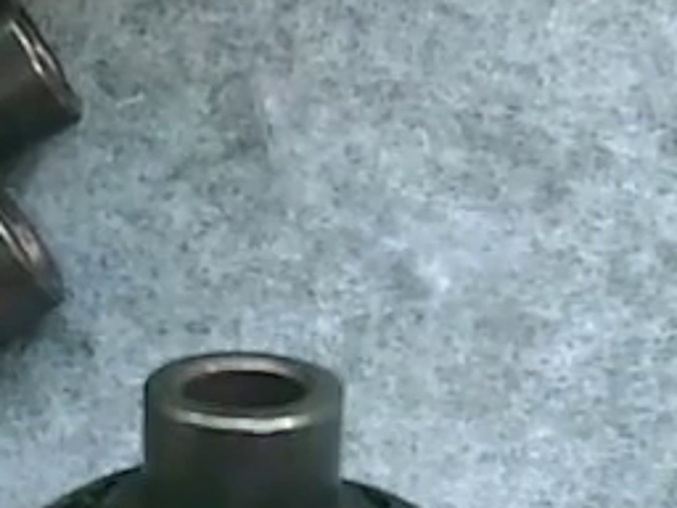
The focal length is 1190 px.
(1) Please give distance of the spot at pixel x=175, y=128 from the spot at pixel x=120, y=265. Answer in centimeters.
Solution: Roughly 1.9 cm in a straight line.
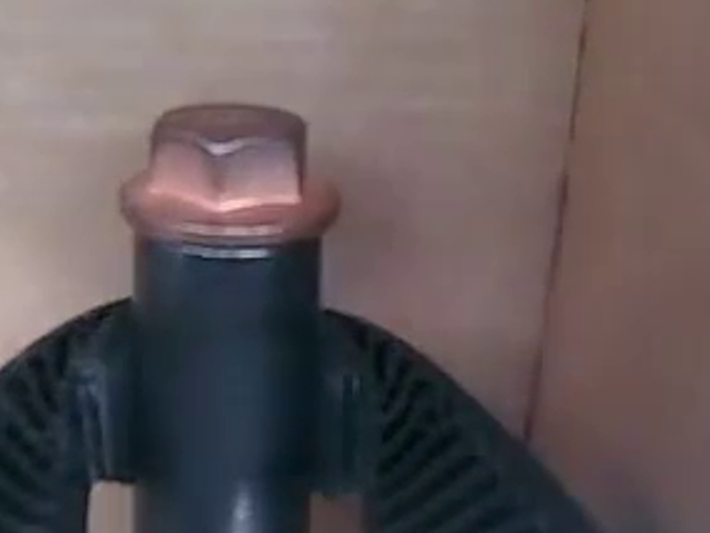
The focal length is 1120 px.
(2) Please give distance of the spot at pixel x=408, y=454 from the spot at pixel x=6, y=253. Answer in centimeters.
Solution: Roughly 6.2 cm in a straight line.
